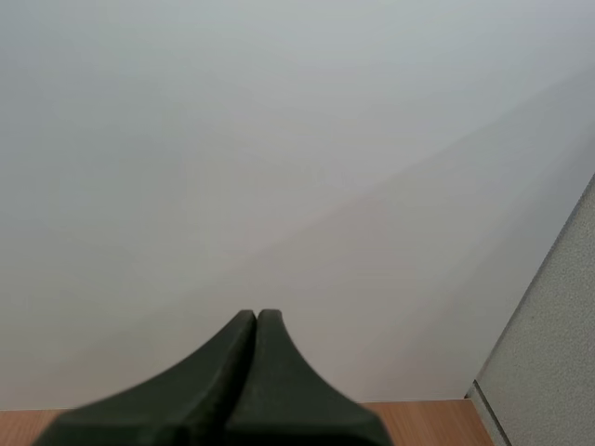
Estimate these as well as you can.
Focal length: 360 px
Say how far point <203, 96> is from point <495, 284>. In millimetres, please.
465
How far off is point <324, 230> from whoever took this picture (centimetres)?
43.7
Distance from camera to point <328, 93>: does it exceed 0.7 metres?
No.
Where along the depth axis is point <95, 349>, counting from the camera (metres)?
0.518
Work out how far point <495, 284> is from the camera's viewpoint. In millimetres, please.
519
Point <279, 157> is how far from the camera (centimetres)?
38.1
